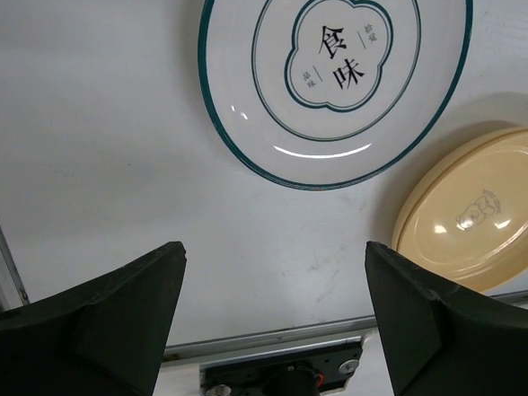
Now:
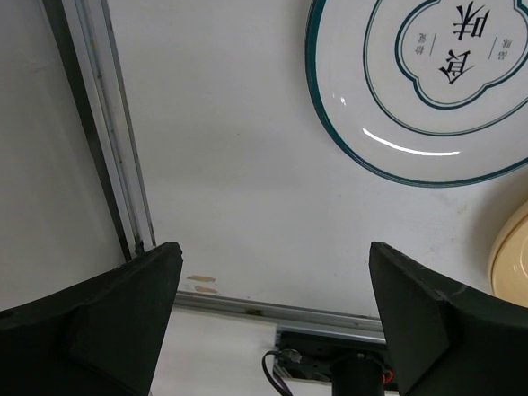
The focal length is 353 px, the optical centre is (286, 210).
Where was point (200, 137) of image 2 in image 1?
[80, 173]
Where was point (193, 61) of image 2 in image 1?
[59, 84]
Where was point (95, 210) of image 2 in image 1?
out of view
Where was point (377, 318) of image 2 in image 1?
[300, 326]
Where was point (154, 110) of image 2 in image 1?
[9, 148]
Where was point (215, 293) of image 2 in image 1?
hidden
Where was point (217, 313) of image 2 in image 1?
hidden
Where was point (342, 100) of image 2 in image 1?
[243, 115]
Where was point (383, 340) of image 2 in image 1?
[313, 346]
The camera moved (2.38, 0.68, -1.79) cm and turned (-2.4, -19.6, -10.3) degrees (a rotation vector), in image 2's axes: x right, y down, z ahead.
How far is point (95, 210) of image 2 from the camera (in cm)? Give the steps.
Match in image 1: out of view, so can't triangulate
Depth ~ 38.8 cm
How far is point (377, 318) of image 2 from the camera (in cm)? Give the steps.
Match in image 1: (300, 326)
Lens distortion: small
Corrected for the turn = (300, 326) rotated by (2.4, 19.6, 10.3) degrees = (404, 329)
Disparity in x = 404 - 377 = 27 px
Pixels from centre = 404 - 286 = 118 px
Depth = (focal length * move right - pixels from centre * move ahead) / disparity = (353 * 2.38 - 118 * (-1.79)) / 27 = (840.14 - (-211.22)) / 27 = 1051.36 / 27 = 38.9 cm
